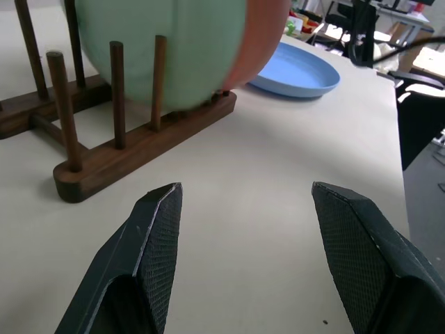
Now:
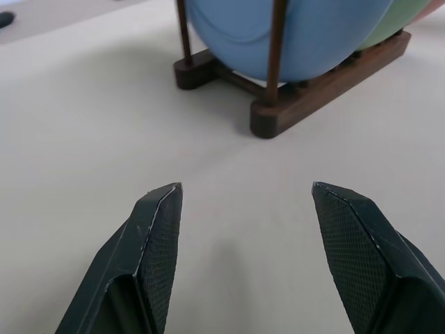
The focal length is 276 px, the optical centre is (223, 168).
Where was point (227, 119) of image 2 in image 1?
[34, 180]
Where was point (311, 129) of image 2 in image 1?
[125, 190]
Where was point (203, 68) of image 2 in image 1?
[17, 118]
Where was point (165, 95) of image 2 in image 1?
out of view
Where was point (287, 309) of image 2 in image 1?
out of view
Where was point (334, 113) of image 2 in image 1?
[152, 171]
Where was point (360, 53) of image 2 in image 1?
[185, 112]
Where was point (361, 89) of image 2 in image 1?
[186, 145]
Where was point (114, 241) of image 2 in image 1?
on the gripper
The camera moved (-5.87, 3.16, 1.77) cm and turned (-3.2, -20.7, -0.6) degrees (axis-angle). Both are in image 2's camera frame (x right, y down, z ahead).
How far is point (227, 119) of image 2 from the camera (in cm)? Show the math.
Same point in image 1: (34, 180)
Lens distortion: small
With the camera's turn undone = (34, 180) rotated by (3.2, 20.7, 0.6) degrees = (156, 163)
Shift in x = 156 - 227 = -71 px
Pixels from centre = 156 - 223 = -67 px
Depth = (focal length * move right - pixels from centre * move ahead) / shift = (276 * (-5.87) - (-67) * 1.77) / (-71) = (-1620.12 - (-118.59)) / (-71) = -1501.53 / (-71) = 21.1 cm
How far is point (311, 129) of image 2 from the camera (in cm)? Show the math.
Same point in image 1: (125, 190)
Lens distortion: small
With the camera's turn undone = (125, 190) rotated by (3.2, 20.7, 0.6) degrees = (229, 173)
Shift in x = 229 - 311 = -82 px
Pixels from centre = 229 - 223 = 6 px
Depth = (focal length * move right - pixels from centre * move ahead) / shift = (276 * (-5.87) - 6 * 1.77) / (-82) = (-1620.12 - 10.62) / (-82) = -1630.74 / (-82) = 19.9 cm
